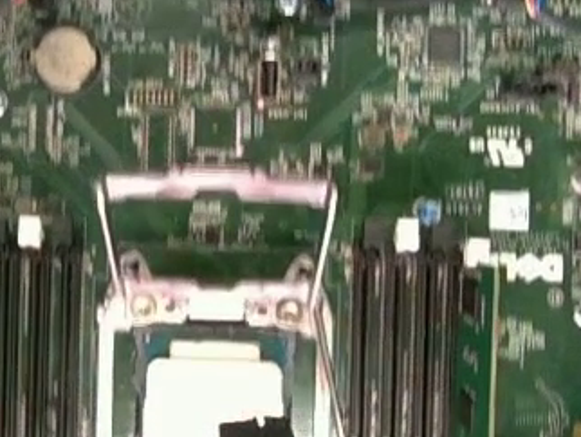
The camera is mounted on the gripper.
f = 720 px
What's the camera's distance to the point at (x=60, y=284)?
approximately 22.9 cm
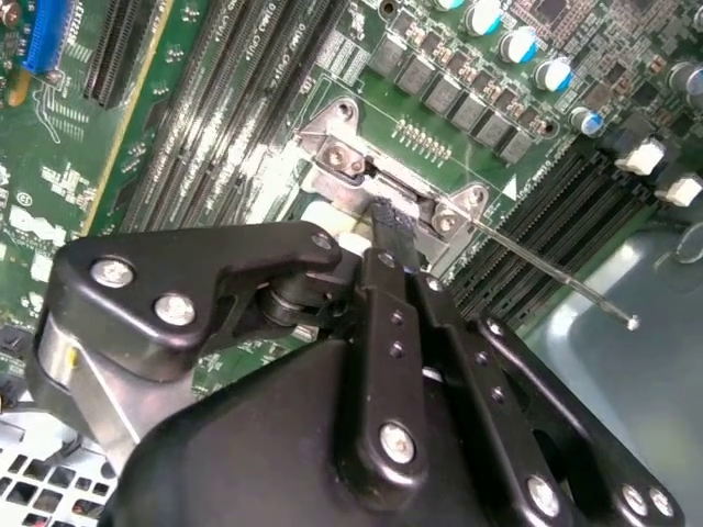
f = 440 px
What's the camera's distance to the point at (x=187, y=331)?
approximately 6.7 cm
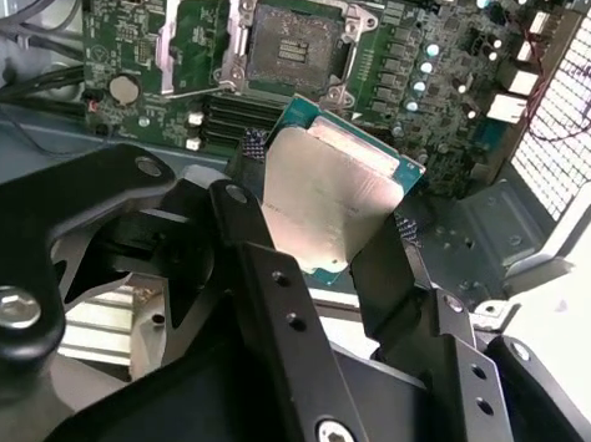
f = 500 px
What's the camera's distance to the point at (x=120, y=399)?
approximately 6.1 cm
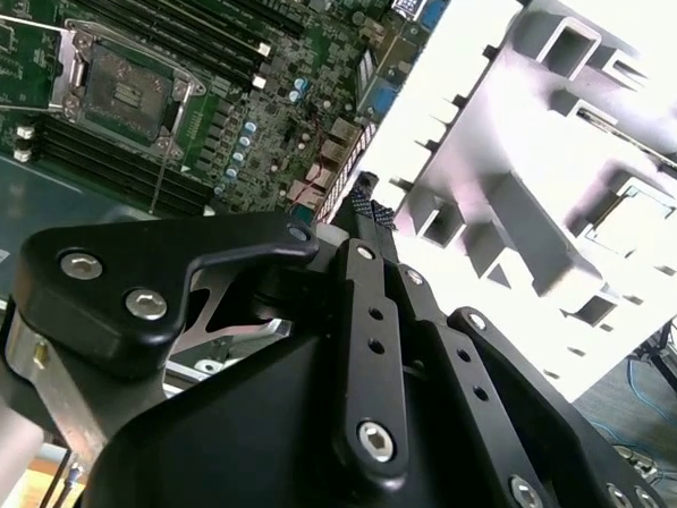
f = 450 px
What's the camera's distance to the point at (x=367, y=59)?
approximately 27.2 cm
